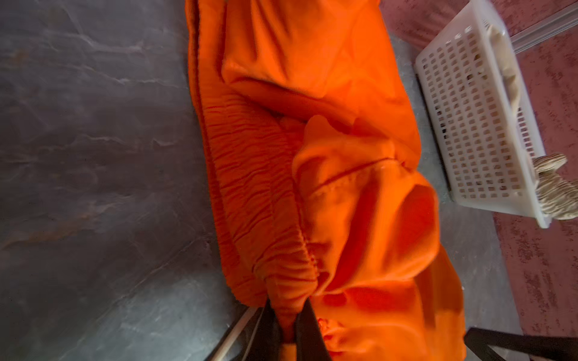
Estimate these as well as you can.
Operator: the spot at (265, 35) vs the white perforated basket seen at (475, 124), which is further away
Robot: the white perforated basket seen at (475, 124)
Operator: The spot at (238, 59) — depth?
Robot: 13.5 cm
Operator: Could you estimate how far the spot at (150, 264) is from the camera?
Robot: 12.0 cm
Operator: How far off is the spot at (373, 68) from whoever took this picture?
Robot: 20.9 cm
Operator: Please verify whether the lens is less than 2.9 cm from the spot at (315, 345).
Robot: no
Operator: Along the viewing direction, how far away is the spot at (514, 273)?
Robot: 52.6 cm
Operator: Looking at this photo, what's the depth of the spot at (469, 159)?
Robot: 33.8 cm
